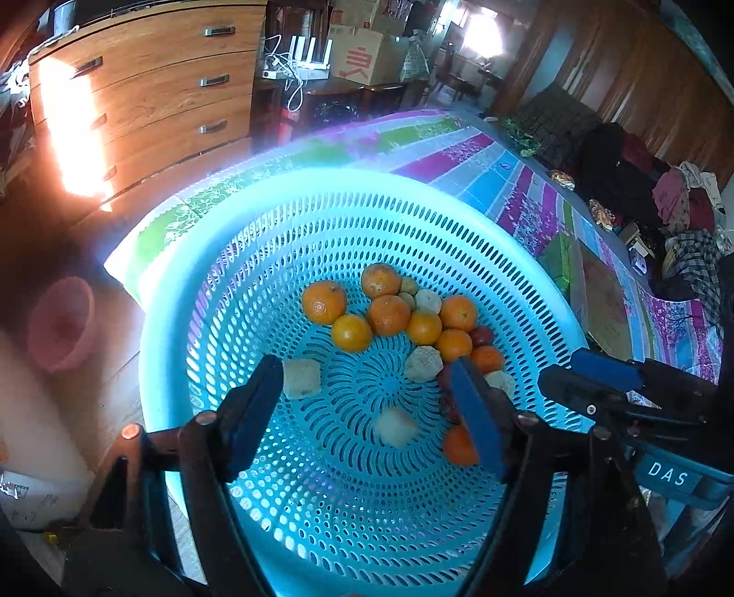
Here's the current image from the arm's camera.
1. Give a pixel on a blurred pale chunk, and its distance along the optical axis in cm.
<395, 427>, 21cm
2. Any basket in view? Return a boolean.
True
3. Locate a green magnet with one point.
There isn't a green magnet in this view.
